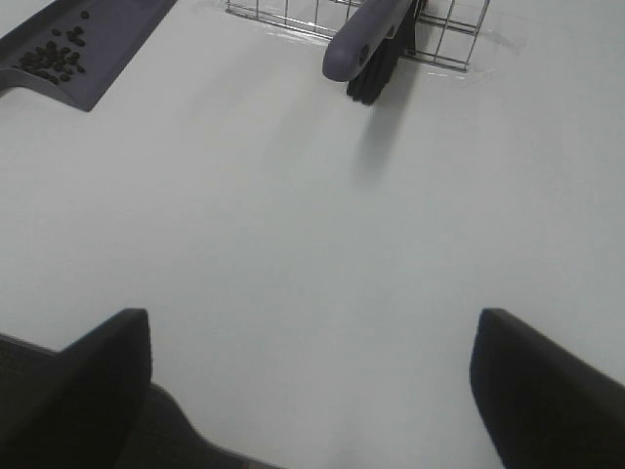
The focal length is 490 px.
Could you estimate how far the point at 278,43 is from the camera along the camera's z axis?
574mm

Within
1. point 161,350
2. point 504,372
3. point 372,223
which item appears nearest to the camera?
point 504,372

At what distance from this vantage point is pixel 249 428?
0.323m

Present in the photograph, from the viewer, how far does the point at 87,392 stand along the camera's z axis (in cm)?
8.9

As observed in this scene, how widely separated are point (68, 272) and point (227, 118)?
0.208m

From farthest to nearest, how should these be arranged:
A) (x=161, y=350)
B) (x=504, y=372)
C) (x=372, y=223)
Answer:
(x=372, y=223) → (x=161, y=350) → (x=504, y=372)

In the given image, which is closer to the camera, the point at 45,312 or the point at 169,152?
the point at 45,312

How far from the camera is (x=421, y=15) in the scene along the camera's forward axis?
629mm

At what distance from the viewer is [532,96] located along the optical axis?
0.552 metres

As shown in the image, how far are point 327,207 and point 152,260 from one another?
15.4 cm

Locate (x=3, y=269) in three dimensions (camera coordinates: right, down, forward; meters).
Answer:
(-0.237, 0.039, 0.378)

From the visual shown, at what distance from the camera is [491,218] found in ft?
1.455

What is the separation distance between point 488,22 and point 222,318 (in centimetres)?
51.1

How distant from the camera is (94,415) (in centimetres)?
9.1

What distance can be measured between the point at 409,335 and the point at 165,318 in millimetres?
183

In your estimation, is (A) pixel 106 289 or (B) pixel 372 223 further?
(B) pixel 372 223

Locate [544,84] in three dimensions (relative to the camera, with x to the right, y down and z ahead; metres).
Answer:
(0.265, -0.153, 0.565)

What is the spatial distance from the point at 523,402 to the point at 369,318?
281mm

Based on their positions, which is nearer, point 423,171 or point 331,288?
point 331,288

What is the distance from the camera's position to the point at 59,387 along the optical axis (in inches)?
3.22

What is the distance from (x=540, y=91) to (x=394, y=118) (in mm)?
182

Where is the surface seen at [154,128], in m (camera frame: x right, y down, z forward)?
(-0.153, -0.087, 0.477)

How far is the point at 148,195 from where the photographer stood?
42.8cm
